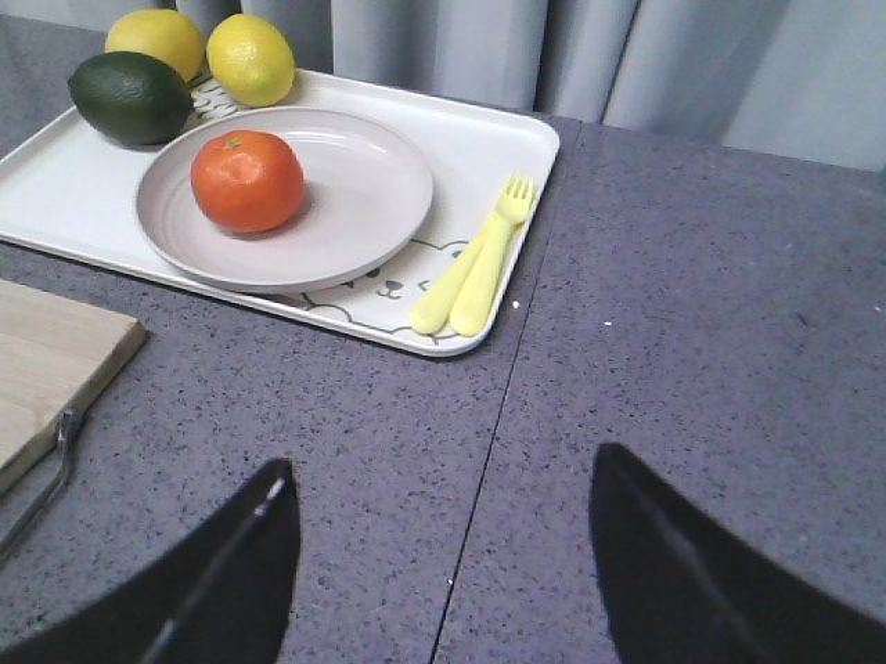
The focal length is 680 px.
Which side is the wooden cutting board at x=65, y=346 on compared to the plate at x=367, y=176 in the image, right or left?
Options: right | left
left
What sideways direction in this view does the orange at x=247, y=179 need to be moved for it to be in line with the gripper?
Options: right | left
right
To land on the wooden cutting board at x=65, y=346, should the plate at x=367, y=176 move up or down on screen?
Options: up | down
down
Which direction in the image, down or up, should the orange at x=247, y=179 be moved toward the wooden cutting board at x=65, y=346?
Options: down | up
down
